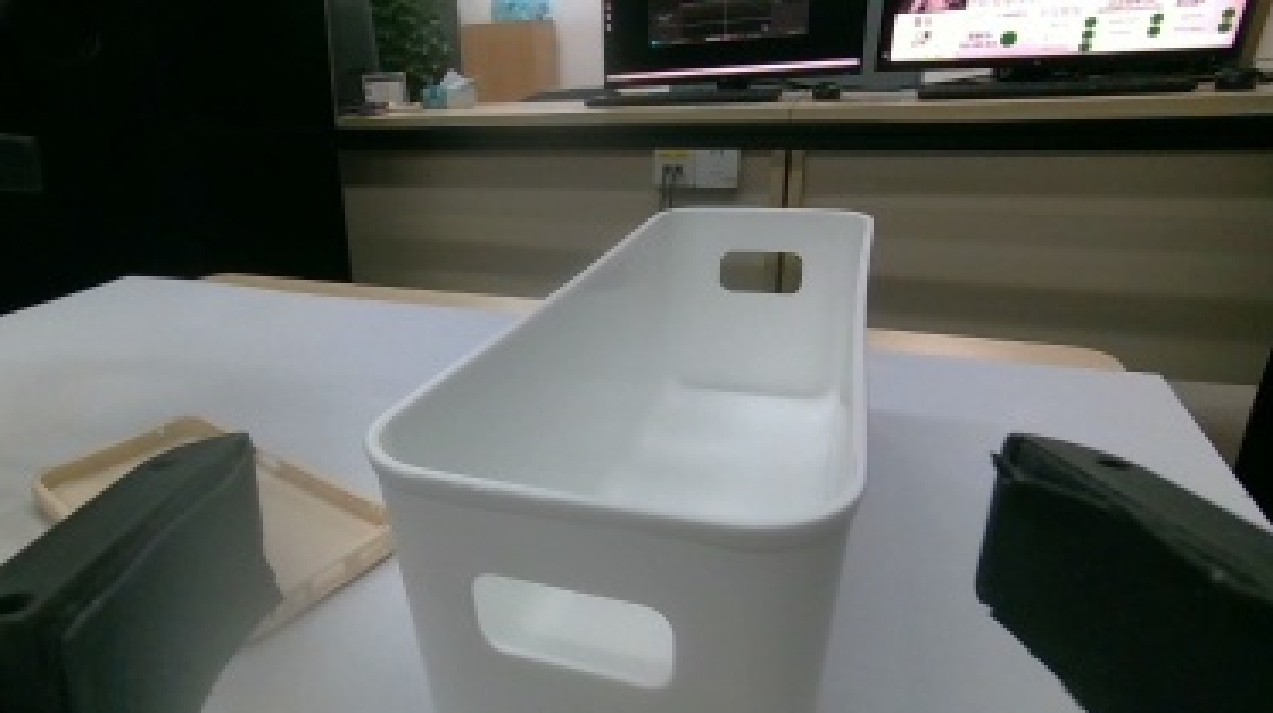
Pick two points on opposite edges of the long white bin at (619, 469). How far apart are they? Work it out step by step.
Actual span: about 8.7 cm
Opposite edges: (389, 503), (849, 516)
Span in pixels = sqrt((849 - 389)^2 + (516 - 503)^2) = 460 px
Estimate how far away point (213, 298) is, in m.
0.608
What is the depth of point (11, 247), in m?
1.388
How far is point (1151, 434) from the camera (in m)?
0.341
